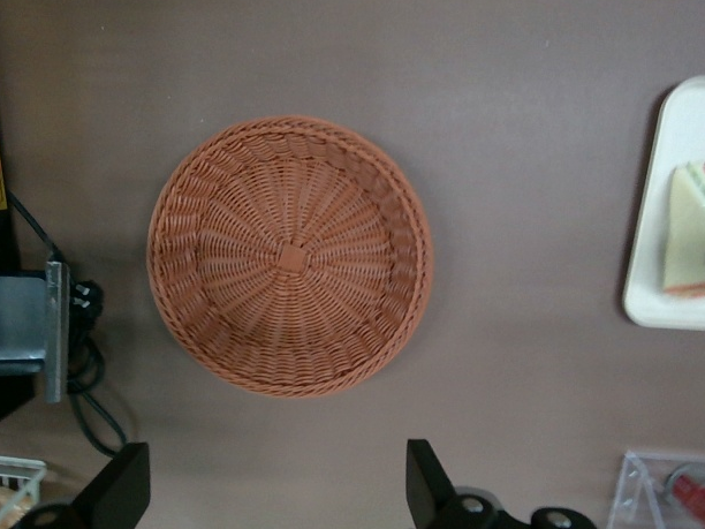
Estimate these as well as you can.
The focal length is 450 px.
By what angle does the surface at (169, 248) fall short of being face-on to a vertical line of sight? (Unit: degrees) Approximately 60 deg
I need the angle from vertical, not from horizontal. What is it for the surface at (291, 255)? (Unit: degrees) Approximately 86 deg
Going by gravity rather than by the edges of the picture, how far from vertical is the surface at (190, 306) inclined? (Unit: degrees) Approximately 29 deg
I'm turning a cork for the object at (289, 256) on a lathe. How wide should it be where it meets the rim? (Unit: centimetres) Approximately 27 cm
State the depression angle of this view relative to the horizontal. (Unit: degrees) Approximately 78 deg
